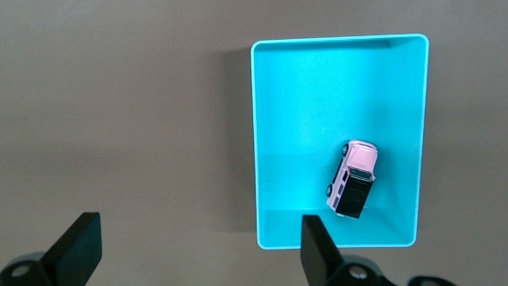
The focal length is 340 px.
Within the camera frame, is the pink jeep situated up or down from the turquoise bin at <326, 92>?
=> down
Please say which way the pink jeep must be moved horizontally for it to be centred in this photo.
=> left
